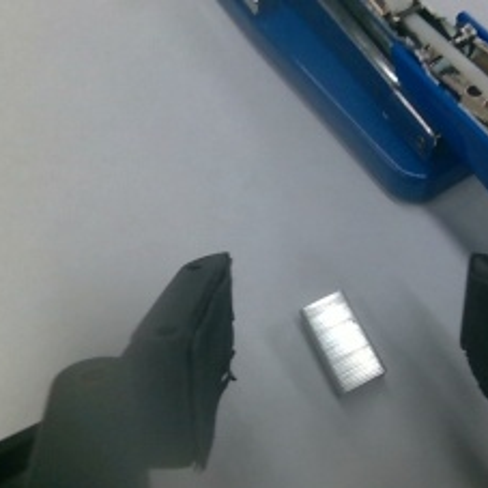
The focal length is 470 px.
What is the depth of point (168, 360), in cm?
6.6
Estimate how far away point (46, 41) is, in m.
0.172
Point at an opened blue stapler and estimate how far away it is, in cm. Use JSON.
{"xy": [452, 119], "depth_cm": 11.8}
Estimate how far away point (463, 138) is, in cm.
11.9
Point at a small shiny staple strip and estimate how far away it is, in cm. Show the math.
Pixel: (342, 342)
Edges: (318, 301), (362, 383)
Size in the image = √((362 − 318)² + (383 − 301)²) = 93 px
True size ≈ 2.4 cm
Distance from the camera = focal length × true size / size in the image = 470 × 2.4 / 93 = 12.1 cm
